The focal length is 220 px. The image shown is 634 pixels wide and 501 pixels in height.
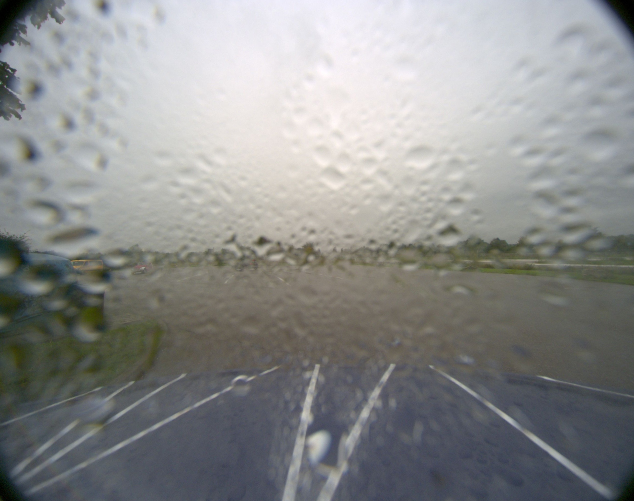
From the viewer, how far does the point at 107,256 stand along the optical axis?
71.4 metres

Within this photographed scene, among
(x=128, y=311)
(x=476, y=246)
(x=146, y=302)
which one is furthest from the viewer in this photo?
(x=476, y=246)

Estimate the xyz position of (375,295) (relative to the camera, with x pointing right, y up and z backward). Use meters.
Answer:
(2.21, -1.65, -8.65)

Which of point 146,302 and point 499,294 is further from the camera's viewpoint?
point 146,302

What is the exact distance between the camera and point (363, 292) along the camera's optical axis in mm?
9318

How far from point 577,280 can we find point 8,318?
1807cm

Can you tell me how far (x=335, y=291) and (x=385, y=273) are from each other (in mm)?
8586

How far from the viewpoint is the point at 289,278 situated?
16842 mm

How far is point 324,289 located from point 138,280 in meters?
16.9

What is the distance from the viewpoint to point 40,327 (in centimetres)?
461

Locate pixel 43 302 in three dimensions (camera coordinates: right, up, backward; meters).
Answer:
(-5.72, -1.03, -4.64)

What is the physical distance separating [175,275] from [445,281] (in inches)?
966

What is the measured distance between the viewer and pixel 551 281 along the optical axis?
990 centimetres

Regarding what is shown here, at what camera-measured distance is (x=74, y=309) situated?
4347mm

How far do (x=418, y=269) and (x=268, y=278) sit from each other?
1292cm

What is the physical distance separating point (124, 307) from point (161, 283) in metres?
8.75

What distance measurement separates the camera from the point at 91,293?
15.2 feet

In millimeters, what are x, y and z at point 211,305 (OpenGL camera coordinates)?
(-3769, -1866, -7871)

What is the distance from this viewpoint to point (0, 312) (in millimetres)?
4213

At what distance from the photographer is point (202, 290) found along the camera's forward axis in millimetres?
11803

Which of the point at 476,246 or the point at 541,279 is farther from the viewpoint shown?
the point at 476,246

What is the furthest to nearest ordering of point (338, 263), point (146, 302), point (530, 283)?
point (338, 263) → point (530, 283) → point (146, 302)

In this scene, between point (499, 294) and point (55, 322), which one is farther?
point (499, 294)
